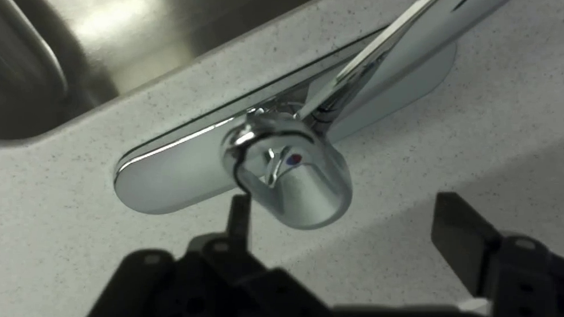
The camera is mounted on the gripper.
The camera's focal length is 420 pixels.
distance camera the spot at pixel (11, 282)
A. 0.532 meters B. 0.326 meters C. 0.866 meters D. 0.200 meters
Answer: B. 0.326 meters
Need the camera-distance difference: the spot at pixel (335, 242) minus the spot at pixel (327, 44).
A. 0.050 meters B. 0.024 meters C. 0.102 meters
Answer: C. 0.102 meters
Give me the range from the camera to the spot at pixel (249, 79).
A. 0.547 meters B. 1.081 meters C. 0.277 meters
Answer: C. 0.277 meters
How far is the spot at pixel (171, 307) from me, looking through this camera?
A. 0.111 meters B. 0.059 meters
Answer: A. 0.111 meters
